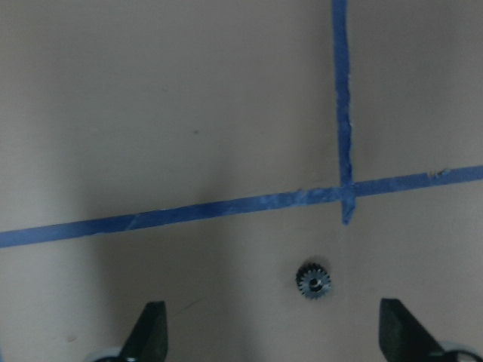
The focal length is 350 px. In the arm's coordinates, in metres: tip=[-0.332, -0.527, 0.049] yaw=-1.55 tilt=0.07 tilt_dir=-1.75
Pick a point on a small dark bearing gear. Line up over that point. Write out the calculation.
Small dark bearing gear: at (312, 279)
Spot straight below the gripper: (255, 255)
Gap right in the picture ≈ 0.038 m
Gap up in the picture ≈ -0.018 m
Picture right, in the arm's axes = (cos(yaw), sin(yaw)) = (cos(-1.55), sin(-1.55)) = (0.021, -1.000)
Picture up, in the arm's axes = (-sin(yaw), cos(yaw)) = (1.000, 0.021)
Move = gap right × picture right + gap up × picture up = 0.038 × (0.021, -1.000) + (-0.018) × (1.000, 0.021) = (-0.017, -0.038) m
New position = tip + move = (-0.332, -0.527) + (-0.017, -0.038) = (-0.349, -0.565) m
Length of the move = √((-0.017)² + (-0.038)²) = 0.042 m
Lined up already (within 0.02 m)? 0.042 ≥ 0.02, so no
